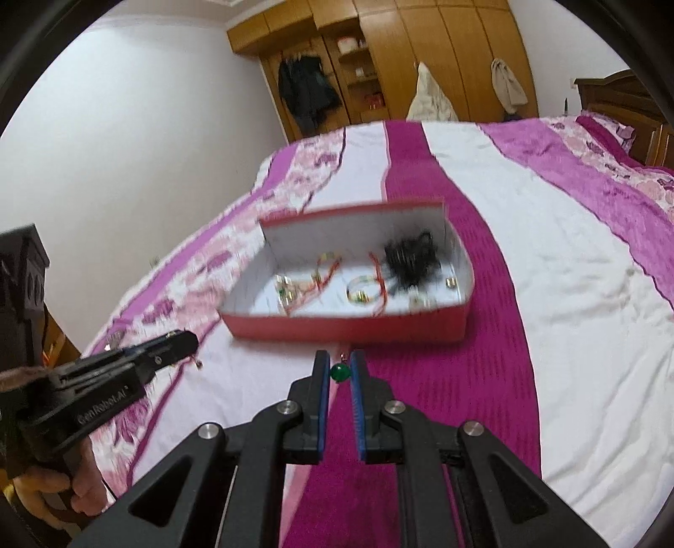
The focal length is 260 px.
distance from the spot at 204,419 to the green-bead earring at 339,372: 20cm
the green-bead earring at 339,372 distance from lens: 11cm
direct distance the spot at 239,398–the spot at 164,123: 214cm
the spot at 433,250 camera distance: 29cm
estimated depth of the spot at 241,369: 27cm
